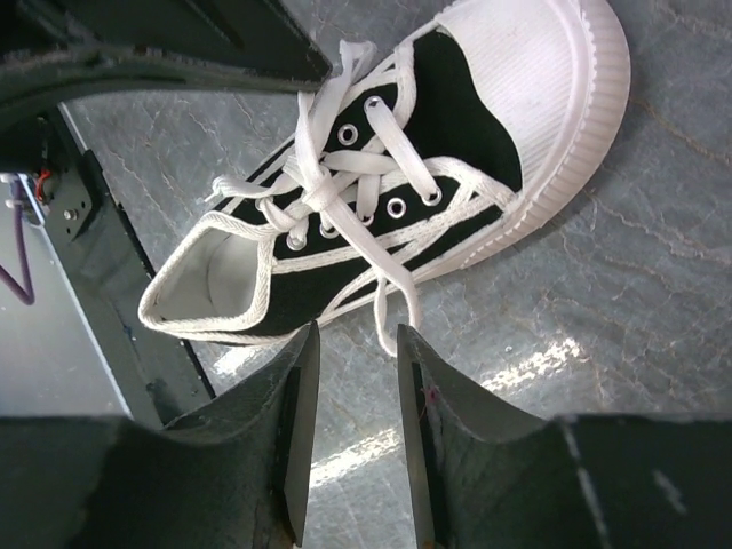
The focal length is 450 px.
distance from camera to the point at (344,238)	19.2 centimetres.
the point at (121,196) z-depth	37.9 centimetres.
more remote of the point at (130,318) and the point at (406,508)	The point at (130,318).
camera depth of the point at (603,381)	19.8 centimetres.
estimated depth of the point at (548,160)	16.4 centimetres.
